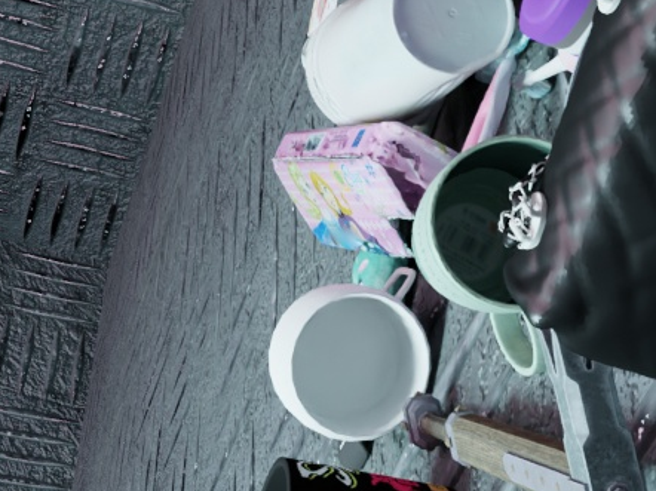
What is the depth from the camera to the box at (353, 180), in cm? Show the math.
Edge pixels: (275, 154), (457, 154)
Real span parallel to the image plane ≈ 12.0 cm
Span in pixels = 457 - 275 = 182 px
Focal length ≈ 1360 px
Distance from the camera = focal length * real span / span in pixels = 1360 * 12.0 / 182 = 89.7 cm
